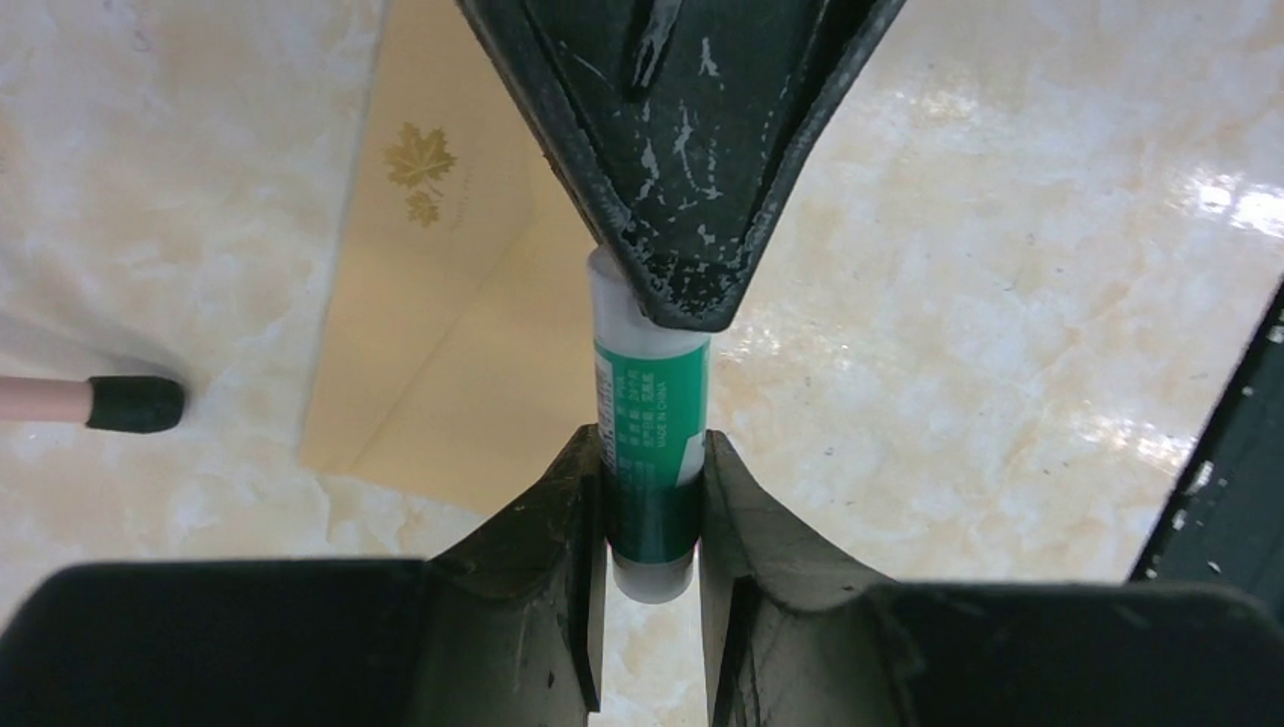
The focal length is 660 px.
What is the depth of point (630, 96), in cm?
7.3
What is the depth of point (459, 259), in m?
0.224
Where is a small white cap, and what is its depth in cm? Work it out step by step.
Location: (653, 583)
Edge pixels: (615, 577), (692, 577)
Apparent size = 692 − 615 = 77 px
Real size ≈ 1.5 cm
Distance from the camera = focal length × real size / apparent size = 660 × 1.5 / 77 = 12.9 cm
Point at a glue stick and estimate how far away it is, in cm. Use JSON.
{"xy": [653, 359], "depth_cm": 9.9}
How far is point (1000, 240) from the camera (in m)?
0.228
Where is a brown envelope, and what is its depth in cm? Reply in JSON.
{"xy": [451, 394], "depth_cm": 23.5}
